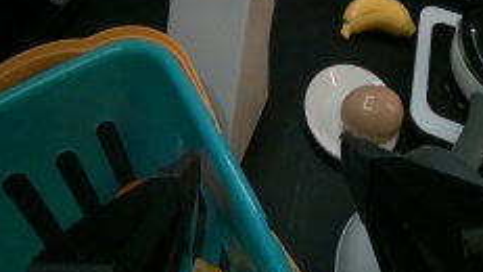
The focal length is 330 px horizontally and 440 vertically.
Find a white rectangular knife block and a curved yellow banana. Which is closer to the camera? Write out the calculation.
White rectangular knife block: at (222, 17), depth ≈ 26.7 cm
Curved yellow banana: at (387, 13), depth ≈ 42.2 cm
Comparison: 26.7 < 42.2
Closer: white rectangular knife block
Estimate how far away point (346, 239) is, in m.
0.290
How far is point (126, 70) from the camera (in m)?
0.231
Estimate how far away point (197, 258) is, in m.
0.253
